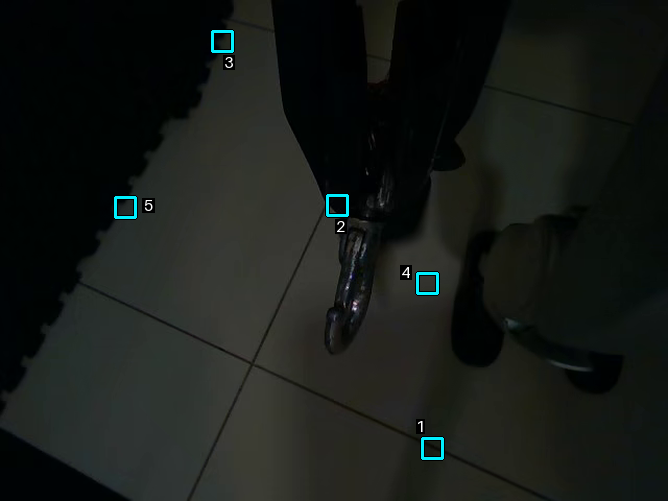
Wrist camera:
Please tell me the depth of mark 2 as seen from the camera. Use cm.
8.6
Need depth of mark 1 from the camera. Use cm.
58.1
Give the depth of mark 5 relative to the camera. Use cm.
77.5
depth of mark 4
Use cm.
64.6
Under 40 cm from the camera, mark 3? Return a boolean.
False
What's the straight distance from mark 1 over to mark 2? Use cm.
58.3
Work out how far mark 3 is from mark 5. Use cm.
38.8
